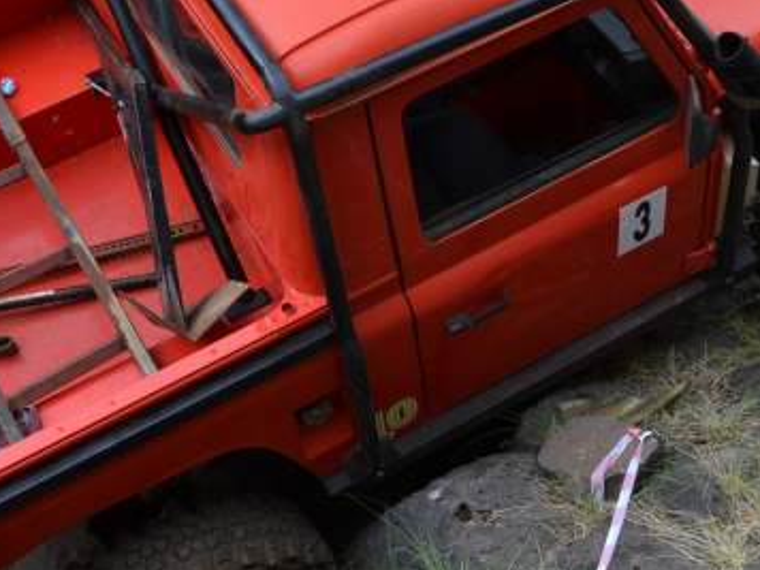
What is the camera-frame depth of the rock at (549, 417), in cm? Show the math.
Opposite edges: (511, 445), (586, 392)
True span across the line of sight ≈ 25.3 cm
Apparent span = sqrt((586 - 511)^2 + (445 - 392)^2) = 92 px
Focal length ≈ 1390 px
Distance from the camera = focal length * true span / apparent span = 1390 * 25.3 / 92 = 382.2 cm
